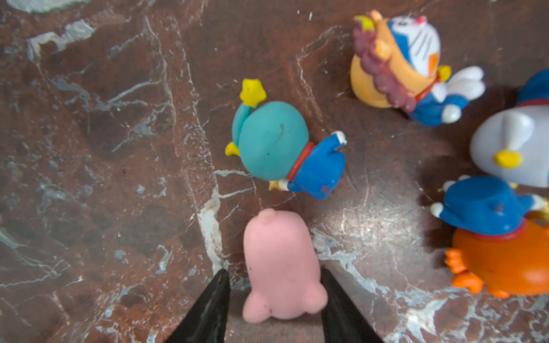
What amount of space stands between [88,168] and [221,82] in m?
0.083

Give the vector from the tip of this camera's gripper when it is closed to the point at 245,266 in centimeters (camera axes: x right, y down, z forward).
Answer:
(-1.4, -0.3, 0.9)

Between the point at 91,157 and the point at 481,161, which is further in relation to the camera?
the point at 91,157

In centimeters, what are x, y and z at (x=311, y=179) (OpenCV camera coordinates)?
(1.4, 0.3, 7.3)

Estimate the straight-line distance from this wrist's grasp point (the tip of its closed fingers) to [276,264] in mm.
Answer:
24

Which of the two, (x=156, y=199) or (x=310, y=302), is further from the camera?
(x=156, y=199)

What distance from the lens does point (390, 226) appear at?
0.096m

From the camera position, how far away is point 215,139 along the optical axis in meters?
0.096

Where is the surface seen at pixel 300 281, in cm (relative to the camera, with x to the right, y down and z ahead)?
(1.1, 4.2, 7.7)

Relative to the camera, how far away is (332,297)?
0.239 feet

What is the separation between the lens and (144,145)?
0.098m

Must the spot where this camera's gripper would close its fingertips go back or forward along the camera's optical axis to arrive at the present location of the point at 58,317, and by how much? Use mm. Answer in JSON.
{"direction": "forward", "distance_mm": 20}

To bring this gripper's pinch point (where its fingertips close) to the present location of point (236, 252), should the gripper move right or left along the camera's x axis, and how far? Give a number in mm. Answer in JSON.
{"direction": "left", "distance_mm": 19}

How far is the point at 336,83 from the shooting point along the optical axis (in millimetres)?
89

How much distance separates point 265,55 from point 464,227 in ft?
0.360

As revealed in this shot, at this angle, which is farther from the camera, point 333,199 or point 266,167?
point 333,199

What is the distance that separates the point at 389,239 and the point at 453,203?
31 mm

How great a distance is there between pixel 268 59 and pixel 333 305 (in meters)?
0.099

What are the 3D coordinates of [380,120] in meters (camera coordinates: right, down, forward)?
(0.050, -0.022, 0.090)

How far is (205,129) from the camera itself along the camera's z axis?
0.095 m

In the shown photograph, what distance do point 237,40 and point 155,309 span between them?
14.1 cm

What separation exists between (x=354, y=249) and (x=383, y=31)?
0.088 m

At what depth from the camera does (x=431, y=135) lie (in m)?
0.089

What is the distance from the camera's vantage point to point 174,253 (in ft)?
0.344

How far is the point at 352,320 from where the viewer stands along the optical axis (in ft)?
0.204
